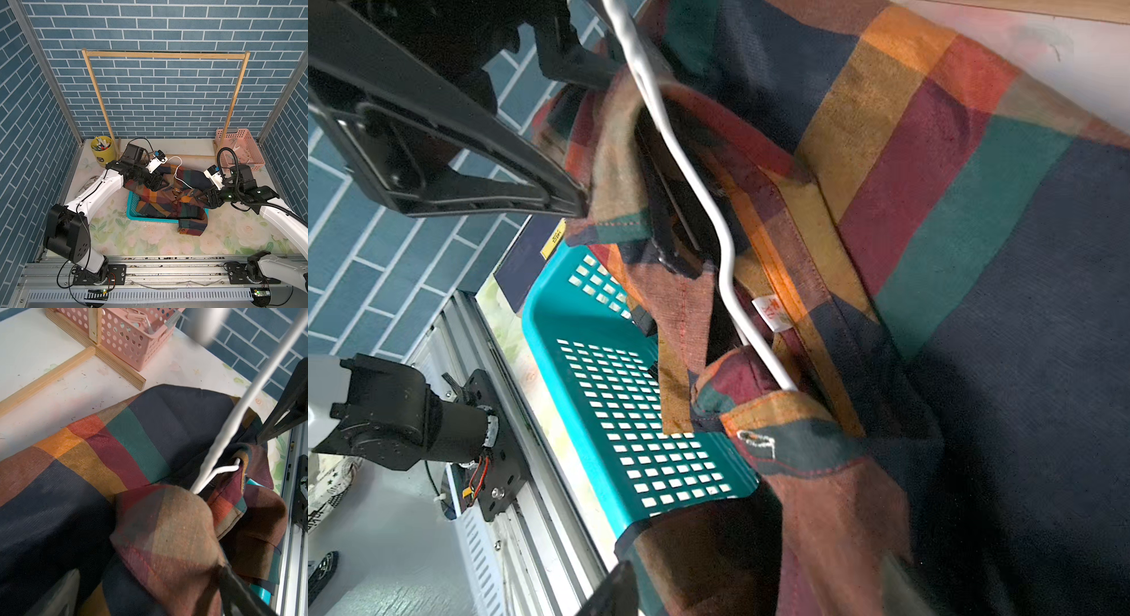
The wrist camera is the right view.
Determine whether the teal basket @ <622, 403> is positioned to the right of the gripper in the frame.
no
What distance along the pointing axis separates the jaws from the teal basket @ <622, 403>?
18.3 centimetres
